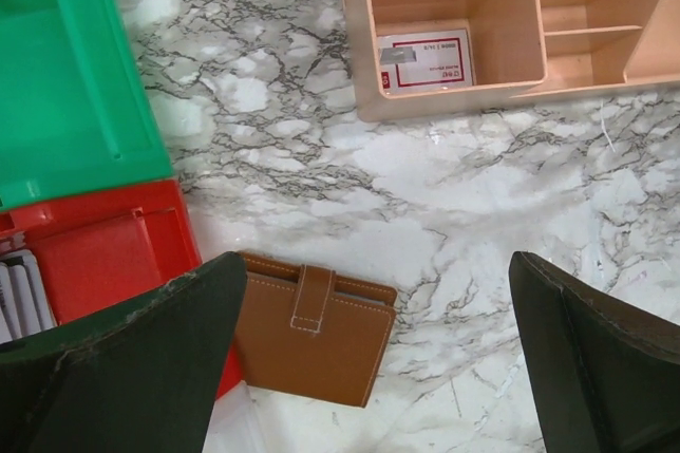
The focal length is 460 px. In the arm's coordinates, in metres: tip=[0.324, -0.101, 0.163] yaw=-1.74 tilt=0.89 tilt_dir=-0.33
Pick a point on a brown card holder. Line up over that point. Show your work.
Brown card holder: pixel (317, 315)
Where the gripper would land: (343, 234)
Gap right in the image ≈ -0.016 m
Gap up in the image ≈ -0.046 m
Image right, in the arm's axes = (cos(yaw), sin(yaw)) = (cos(-1.74), sin(-1.74)) = (-0.168, -0.986)
Image up, in the arm's axes = (-sin(yaw), cos(yaw)) = (0.986, -0.168)
Move = gap right × image right + gap up × image up = -0.016 × (-0.168, -0.986) + (-0.046) × (0.986, -0.168) = (-0.043, 0.024) m
New position = tip + move = (0.324, -0.101) + (-0.043, 0.024) = (0.281, -0.077) m
Distance to move = √((-0.043)² + 0.024²) = 0.049 m
Lined up before moving (within 0.02 m)? 0.049 ≥ 0.02, so no
